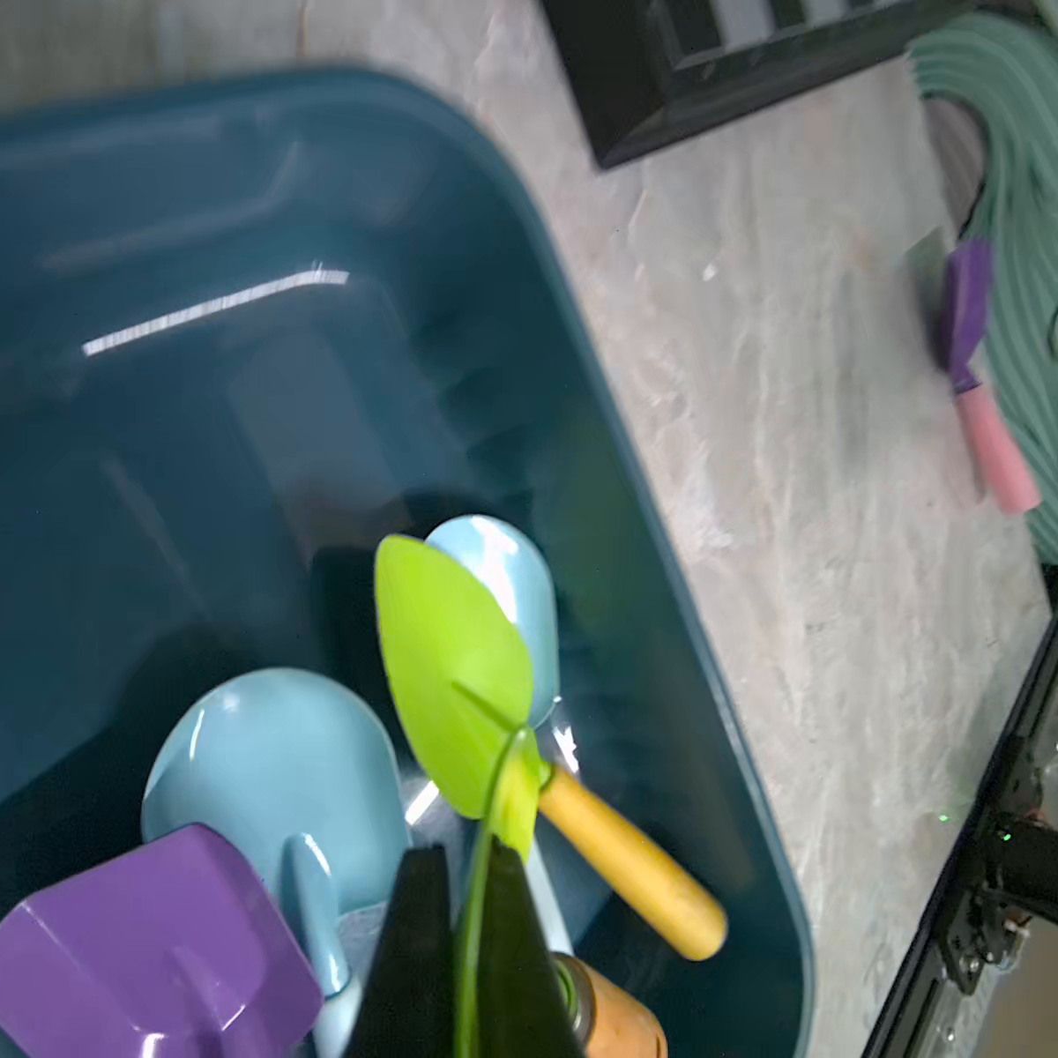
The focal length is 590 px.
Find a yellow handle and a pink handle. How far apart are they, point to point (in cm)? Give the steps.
Yellow handle: at (638, 868), depth ≈ 23.0 cm
Pink handle: at (1009, 475), depth ≈ 46.4 cm
Difference in the image plane ≈ 39.9 cm
Depth difference = 46.4 - 23.0 = 23.4 cm
Straight-line distance = √(difference in the image plane² + depth difference²) = √(39.9² + 23.4²) = 46.3 cm
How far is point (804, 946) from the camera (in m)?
0.23
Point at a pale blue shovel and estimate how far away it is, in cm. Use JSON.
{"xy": [274, 765], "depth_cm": 18.6}
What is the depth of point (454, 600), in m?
0.20
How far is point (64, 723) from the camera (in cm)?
16.4
